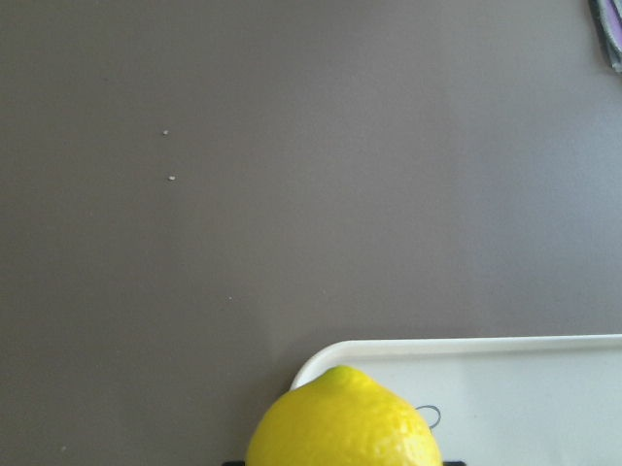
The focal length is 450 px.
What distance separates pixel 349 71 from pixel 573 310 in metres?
0.215

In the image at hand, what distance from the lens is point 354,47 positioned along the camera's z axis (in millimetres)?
296

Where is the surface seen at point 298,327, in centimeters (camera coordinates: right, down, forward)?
(-0.7, 4.9, 24.1)

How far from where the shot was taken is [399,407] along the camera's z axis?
131 millimetres

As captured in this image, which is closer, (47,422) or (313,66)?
(47,422)

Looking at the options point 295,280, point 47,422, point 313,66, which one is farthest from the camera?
point 313,66

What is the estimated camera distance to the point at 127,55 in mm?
249

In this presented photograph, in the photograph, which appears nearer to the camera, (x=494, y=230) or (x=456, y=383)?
(x=456, y=383)

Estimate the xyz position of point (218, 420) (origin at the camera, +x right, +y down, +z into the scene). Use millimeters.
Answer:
(-45, 90, 219)

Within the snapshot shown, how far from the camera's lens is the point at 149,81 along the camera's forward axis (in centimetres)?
24.9

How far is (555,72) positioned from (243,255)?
0.282 m

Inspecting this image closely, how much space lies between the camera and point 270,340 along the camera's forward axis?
23.5 centimetres

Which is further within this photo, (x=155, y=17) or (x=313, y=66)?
(x=313, y=66)

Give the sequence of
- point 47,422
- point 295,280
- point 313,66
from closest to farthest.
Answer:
1. point 47,422
2. point 295,280
3. point 313,66

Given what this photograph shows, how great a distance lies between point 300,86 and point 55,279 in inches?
6.77

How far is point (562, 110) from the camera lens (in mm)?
339

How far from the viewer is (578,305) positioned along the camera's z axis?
300mm

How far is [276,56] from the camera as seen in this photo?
277 millimetres

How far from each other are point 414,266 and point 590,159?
0.577 ft

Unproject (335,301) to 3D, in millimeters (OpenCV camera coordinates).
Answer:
(13, 36, 251)

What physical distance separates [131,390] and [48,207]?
0.319 ft

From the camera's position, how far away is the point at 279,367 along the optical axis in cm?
23.3
